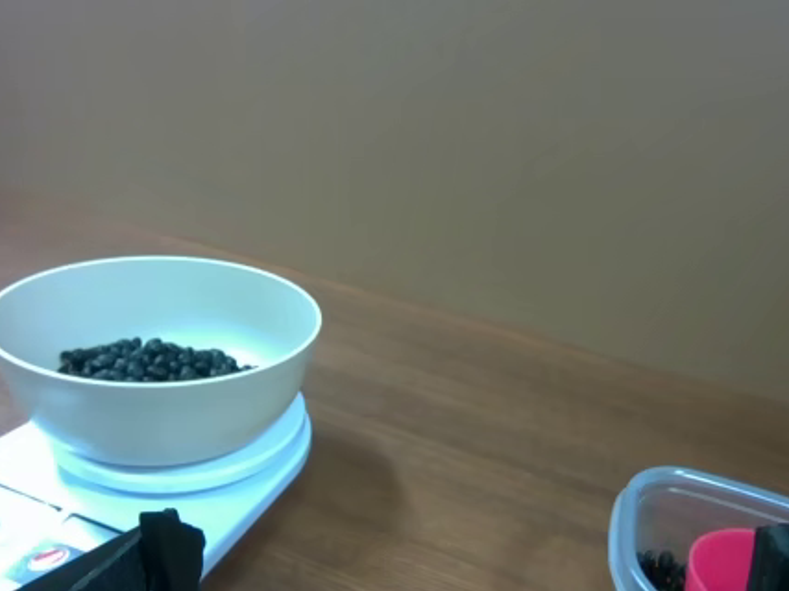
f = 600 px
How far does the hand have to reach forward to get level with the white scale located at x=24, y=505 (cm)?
About 16 cm along the axis.
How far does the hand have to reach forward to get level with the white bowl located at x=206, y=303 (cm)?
About 31 cm along the axis.
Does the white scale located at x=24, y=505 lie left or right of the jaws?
Should be left.
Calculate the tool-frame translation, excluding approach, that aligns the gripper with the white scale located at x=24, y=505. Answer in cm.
The gripper should go 23 cm left and 13 cm down.
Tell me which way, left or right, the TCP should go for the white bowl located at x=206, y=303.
Pretty sure it's left.
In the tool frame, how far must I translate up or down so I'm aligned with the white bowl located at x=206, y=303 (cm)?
The gripper's vertical error to the white bowl located at x=206, y=303, expressed in its own frame, is 8 cm down.
